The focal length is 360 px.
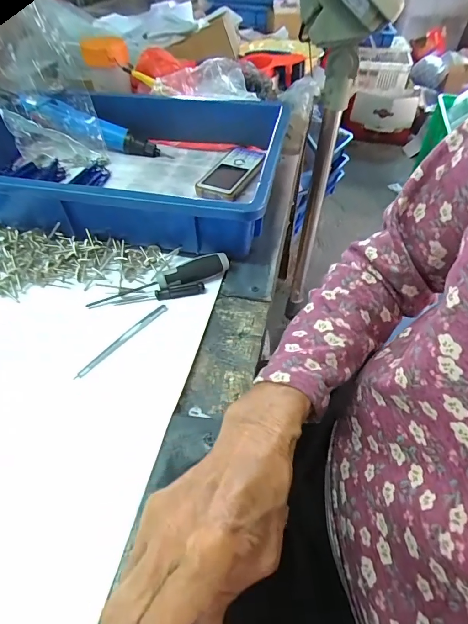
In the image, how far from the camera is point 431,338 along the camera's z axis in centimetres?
19.6

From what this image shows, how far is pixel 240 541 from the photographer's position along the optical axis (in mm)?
164

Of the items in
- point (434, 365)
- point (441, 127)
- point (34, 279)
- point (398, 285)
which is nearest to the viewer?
point (434, 365)

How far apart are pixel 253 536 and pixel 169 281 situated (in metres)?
0.256

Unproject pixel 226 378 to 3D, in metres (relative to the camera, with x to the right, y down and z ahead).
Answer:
(-0.007, 0.057, 0.312)

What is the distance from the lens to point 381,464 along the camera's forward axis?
0.242 metres

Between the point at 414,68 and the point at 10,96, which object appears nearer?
the point at 10,96

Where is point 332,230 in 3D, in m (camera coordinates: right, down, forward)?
(0.470, -0.393, 1.745)

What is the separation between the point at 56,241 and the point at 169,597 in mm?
372

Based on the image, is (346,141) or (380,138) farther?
(380,138)

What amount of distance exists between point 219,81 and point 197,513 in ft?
2.275

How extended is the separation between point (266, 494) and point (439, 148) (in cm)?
24.9

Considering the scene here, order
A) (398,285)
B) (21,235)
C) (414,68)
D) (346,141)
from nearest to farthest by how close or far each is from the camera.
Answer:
(398,285) → (21,235) → (346,141) → (414,68)

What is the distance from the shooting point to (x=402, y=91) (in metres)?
2.246

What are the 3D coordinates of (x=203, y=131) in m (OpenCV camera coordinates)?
(-0.050, -0.292, 0.591)

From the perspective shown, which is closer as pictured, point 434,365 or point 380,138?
point 434,365

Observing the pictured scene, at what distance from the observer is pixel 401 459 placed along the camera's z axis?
230 millimetres

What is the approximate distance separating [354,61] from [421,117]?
6.563 feet

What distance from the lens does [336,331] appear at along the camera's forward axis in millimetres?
261

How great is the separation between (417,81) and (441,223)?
8.942 ft

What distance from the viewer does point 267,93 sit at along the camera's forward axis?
30.03 inches

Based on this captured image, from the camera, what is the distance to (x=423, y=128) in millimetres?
2211

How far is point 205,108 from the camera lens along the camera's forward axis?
572 millimetres
